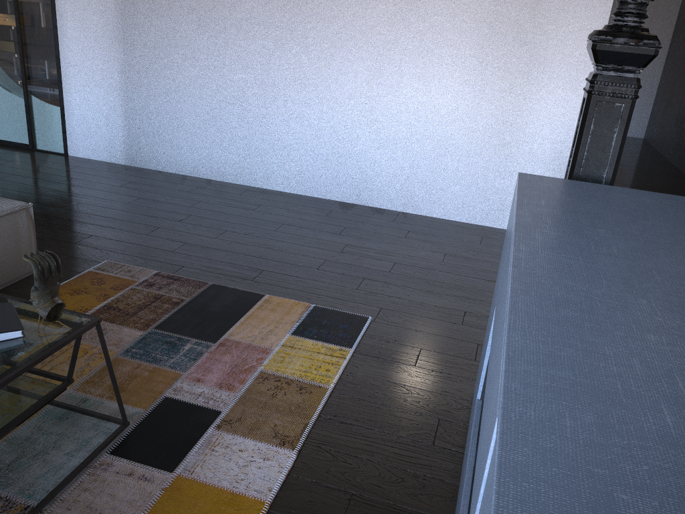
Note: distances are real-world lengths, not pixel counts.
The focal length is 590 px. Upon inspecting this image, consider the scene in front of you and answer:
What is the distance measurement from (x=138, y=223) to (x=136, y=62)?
5.29ft

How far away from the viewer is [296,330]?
2532mm

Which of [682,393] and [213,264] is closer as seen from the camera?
[682,393]

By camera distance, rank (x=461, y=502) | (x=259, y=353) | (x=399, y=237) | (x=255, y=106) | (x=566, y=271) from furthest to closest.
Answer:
(x=255, y=106) → (x=399, y=237) → (x=259, y=353) → (x=461, y=502) → (x=566, y=271)

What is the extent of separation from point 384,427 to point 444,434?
0.65 ft

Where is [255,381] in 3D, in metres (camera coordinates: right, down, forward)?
(-0.31, 0.44, 2.15)

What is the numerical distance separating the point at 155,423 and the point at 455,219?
284cm

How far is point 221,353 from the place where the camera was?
231 centimetres

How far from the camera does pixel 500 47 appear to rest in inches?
148

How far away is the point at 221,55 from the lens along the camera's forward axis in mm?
4309

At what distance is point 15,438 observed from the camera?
1.77 m

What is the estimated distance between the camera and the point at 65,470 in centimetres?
167

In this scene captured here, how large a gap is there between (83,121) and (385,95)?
252 centimetres

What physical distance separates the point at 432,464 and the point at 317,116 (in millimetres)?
2973

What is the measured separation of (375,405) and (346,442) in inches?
9.2

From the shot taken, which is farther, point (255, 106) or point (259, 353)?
point (255, 106)

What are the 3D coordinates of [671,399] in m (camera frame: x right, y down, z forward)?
(0.42, 0.18, 0.75)

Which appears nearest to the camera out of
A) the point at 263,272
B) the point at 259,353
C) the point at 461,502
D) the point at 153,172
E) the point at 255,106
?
the point at 461,502

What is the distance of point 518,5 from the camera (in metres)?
3.66

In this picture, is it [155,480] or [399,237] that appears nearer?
[155,480]

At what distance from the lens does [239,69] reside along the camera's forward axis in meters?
4.30

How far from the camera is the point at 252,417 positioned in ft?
6.42

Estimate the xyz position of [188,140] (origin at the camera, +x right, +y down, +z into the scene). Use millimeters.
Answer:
(-1200, -933, 4615)
